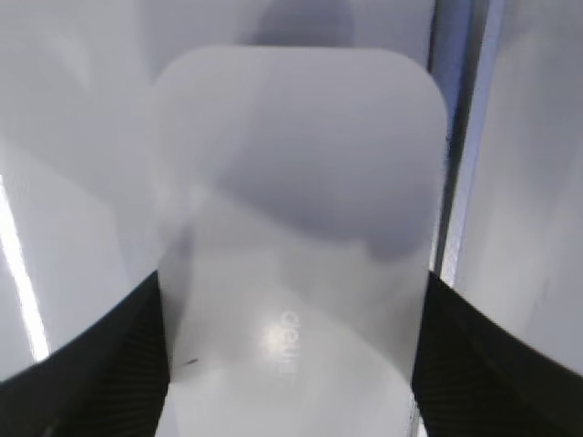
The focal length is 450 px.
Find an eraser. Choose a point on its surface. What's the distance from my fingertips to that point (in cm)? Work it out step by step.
Where the fingertips would meet: at (289, 295), depth: about 12.1 cm
Eraser: at (296, 237), depth: about 9.7 cm
Forward = object depth - fingertip depth = 9.7 - 12.1 = -2.4 cm
Right of the fingertips: about 0.2 cm
Down from the fingertips: about -1.8 cm
Straight-line distance = sqrt(forward^2 + right^2 + down^2) = sqrt((-2.4)^2 + 0.2^2 + (-1.8)^2) = 3.0 cm
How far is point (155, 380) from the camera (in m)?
0.098
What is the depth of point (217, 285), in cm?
10.2
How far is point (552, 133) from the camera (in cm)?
14.7
